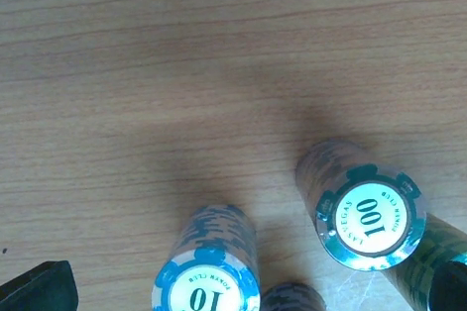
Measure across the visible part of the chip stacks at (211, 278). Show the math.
Real span ≈ 3.7 cm
Edge pixels: (156, 278), (258, 278)
Span in the image = 258 - 156 = 102 px
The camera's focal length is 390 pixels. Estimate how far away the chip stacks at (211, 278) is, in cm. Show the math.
Depth = focal length · real span / span in the image = 390 · 3.7 / 102 = 14.1 cm
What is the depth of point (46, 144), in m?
0.203
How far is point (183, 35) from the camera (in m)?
0.197
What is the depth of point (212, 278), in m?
0.140
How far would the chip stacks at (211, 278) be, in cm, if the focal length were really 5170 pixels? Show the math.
Depth = focal length · real span / span in the image = 5170 · 3.7 / 102 = 187.5 cm
